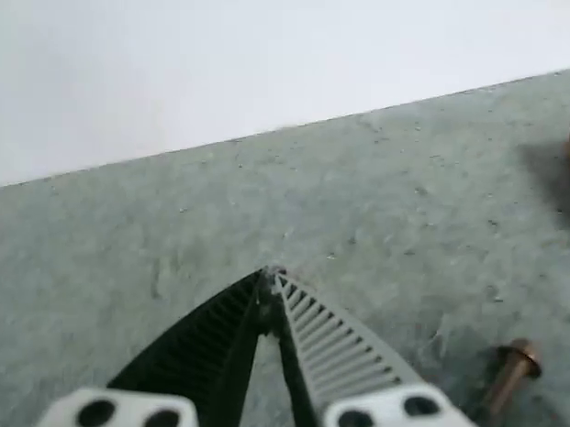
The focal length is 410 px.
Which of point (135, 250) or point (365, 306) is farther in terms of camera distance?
point (135, 250)

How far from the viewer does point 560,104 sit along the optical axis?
405 mm

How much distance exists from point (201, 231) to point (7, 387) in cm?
16.4

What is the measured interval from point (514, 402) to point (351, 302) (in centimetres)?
9.7

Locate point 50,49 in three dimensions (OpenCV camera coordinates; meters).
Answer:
(-0.224, -0.157, 0.395)

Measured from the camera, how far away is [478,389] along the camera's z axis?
20.2 centimetres

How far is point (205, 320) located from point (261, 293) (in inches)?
0.91

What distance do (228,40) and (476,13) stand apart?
248 millimetres

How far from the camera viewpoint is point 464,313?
0.237 meters

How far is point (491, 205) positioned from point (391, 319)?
0.129 m

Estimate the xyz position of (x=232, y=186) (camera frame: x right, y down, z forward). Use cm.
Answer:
(-4.9, -2.6, 38.9)

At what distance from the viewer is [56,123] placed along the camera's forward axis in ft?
1.439

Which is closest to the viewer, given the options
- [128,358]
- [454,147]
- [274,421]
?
[274,421]

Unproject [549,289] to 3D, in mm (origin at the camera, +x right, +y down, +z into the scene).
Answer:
(153, 44, 241)

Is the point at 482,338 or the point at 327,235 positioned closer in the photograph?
the point at 482,338

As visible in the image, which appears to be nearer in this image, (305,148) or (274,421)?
(274,421)

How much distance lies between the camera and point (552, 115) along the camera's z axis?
0.391 metres

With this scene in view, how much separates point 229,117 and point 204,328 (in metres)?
0.377

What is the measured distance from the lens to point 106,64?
40.9 cm

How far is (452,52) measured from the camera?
17.18 inches

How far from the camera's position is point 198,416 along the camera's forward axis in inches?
2.99

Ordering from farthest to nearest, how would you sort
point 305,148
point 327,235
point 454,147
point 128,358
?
point 305,148, point 454,147, point 327,235, point 128,358

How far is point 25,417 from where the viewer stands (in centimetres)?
23.2
